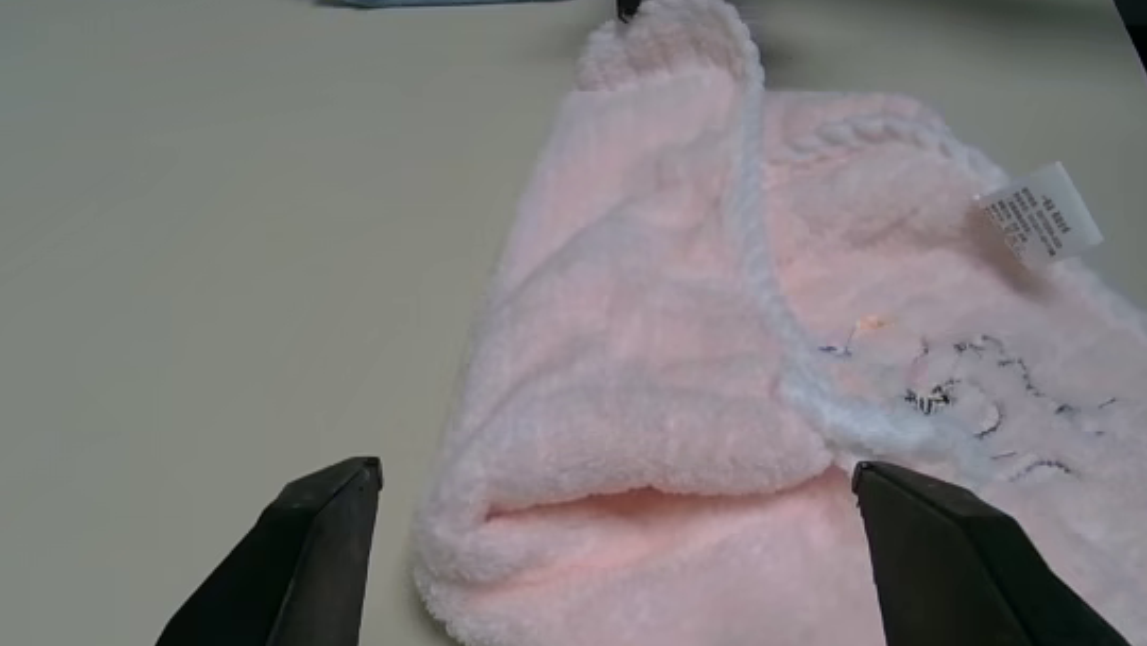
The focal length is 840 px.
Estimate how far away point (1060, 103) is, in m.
0.34
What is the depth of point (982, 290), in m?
0.25
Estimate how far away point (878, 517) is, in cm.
11.2
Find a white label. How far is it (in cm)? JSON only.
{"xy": [1037, 217], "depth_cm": 22.8}
